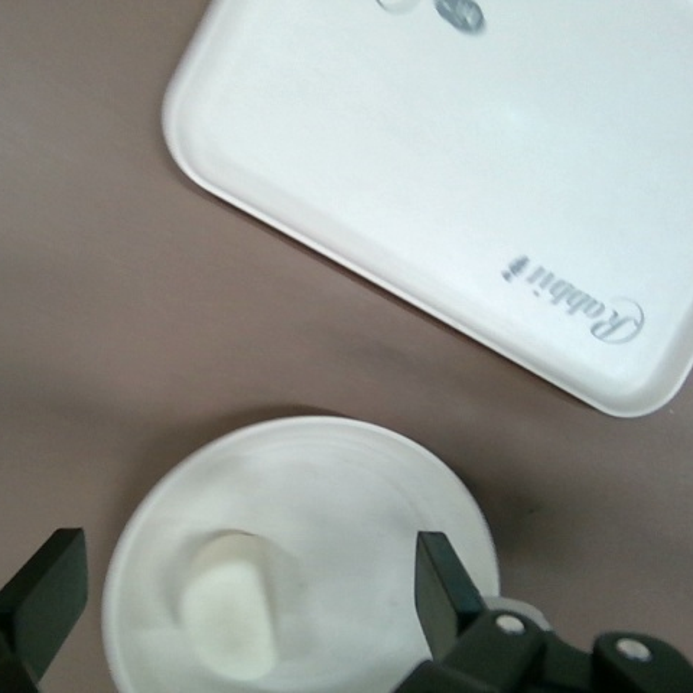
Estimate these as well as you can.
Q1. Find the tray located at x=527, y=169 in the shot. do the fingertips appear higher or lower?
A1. Lower.

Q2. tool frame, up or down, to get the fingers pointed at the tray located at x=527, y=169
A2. Up.

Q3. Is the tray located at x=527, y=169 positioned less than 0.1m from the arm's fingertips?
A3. No.

